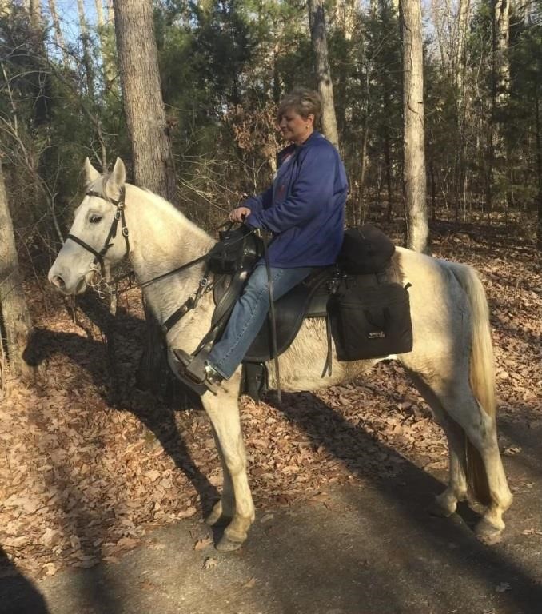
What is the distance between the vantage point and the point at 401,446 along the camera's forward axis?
541 centimetres

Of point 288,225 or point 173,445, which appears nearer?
point 288,225

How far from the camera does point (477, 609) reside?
10.4 feet

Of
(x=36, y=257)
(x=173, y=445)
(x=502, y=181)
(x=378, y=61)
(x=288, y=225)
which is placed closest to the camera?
(x=288, y=225)

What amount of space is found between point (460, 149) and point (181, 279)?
1470cm

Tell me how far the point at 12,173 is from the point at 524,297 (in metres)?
9.82

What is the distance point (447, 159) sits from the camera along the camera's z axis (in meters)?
16.8

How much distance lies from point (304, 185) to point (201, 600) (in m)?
2.89

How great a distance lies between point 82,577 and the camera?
379 cm

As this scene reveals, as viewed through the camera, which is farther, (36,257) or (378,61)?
(378,61)

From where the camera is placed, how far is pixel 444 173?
61.2ft

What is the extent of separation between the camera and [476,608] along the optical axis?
125 inches

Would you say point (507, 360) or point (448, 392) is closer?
point (448, 392)

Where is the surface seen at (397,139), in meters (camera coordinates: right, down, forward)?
(4.13, -5.46, 16.73)

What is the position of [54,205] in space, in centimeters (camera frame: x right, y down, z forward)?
(-398, -186, 944)

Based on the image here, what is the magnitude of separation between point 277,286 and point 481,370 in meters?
1.71

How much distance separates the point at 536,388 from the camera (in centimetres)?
657

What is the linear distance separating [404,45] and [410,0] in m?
0.94

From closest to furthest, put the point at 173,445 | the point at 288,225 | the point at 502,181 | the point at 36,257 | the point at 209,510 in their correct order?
the point at 288,225 → the point at 209,510 → the point at 173,445 → the point at 36,257 → the point at 502,181

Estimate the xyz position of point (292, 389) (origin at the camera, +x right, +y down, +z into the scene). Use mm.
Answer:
(165, 644, 3992)

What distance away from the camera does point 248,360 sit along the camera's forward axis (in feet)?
12.3

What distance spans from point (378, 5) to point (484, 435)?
67.8ft

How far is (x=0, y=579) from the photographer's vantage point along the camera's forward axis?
3.82 m
